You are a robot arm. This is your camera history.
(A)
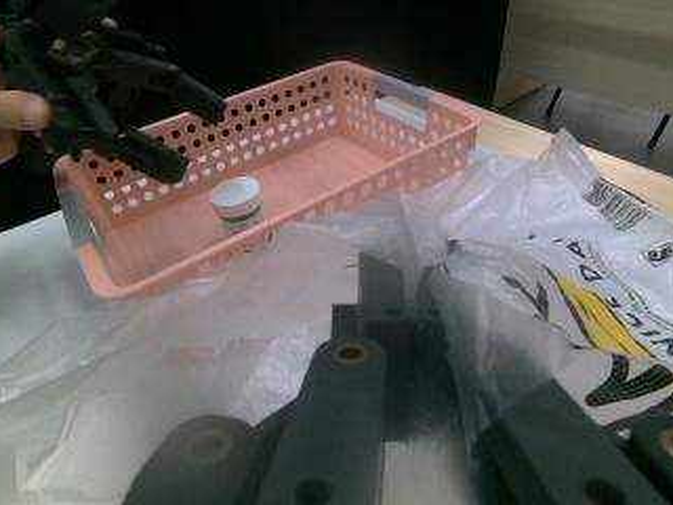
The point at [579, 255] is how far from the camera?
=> 280 mm
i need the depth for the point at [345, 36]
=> 976 mm
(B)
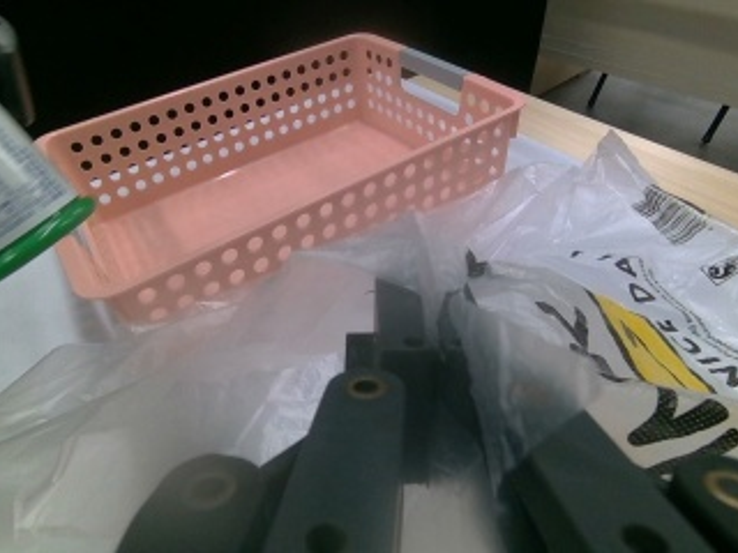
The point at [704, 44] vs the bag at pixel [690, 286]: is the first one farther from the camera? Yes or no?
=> Yes
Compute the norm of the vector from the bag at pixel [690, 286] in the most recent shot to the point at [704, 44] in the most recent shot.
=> 1359 mm
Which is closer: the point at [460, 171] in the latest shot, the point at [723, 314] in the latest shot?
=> The point at [723, 314] in the latest shot
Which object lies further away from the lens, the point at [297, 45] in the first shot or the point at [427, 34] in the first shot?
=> The point at [427, 34] in the first shot
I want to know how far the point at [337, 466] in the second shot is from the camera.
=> 54 mm
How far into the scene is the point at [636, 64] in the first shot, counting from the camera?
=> 1298 mm
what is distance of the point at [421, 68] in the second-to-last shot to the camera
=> 1154 mm
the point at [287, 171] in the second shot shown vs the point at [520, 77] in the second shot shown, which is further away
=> The point at [520, 77] in the second shot shown
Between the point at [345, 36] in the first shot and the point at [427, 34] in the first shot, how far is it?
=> 260 mm
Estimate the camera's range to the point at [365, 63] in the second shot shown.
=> 464 mm
